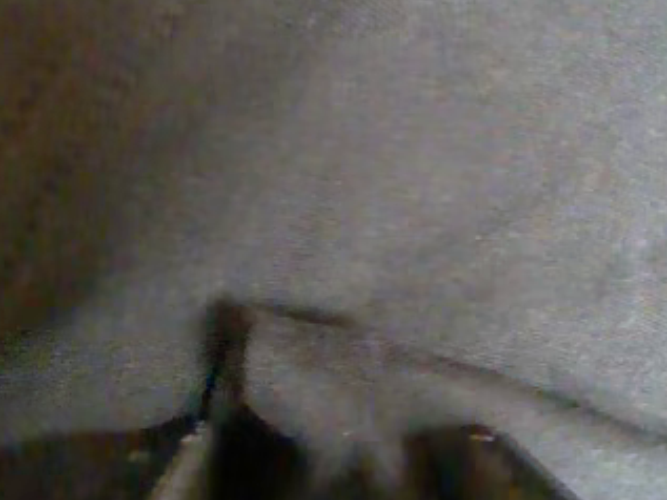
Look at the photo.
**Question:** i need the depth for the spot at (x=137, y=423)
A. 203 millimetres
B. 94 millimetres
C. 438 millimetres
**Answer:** B

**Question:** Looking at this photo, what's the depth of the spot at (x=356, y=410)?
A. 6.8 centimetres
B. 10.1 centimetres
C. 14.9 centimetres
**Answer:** B

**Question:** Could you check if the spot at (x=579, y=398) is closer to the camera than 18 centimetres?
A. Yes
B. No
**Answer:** A

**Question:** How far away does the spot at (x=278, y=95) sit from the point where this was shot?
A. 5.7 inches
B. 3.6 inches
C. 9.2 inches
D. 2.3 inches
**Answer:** B

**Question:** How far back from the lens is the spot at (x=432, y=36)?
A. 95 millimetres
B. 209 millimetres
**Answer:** A

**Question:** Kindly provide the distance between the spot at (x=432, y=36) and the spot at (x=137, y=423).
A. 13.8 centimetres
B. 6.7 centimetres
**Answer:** B

